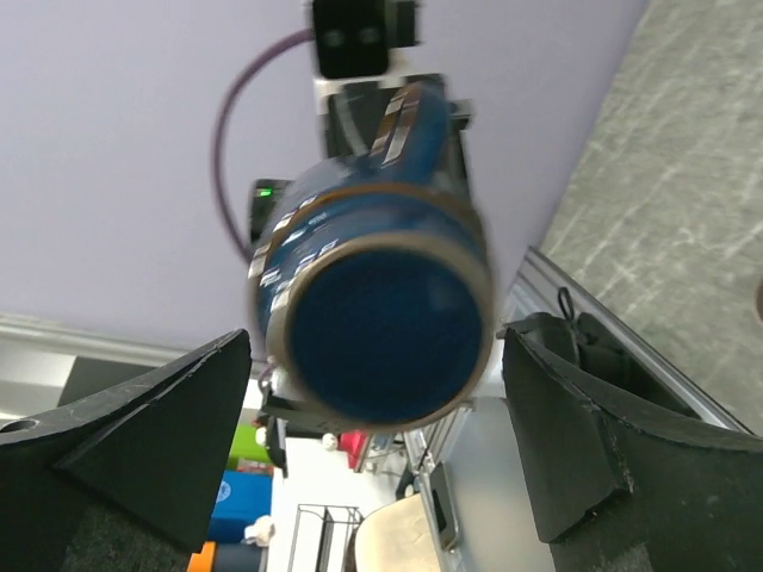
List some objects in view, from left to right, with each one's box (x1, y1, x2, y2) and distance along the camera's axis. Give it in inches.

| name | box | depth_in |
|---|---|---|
| blue box | [207, 471, 272, 543] | 98.8 |
| beige stool | [355, 495, 441, 572] | 54.4 |

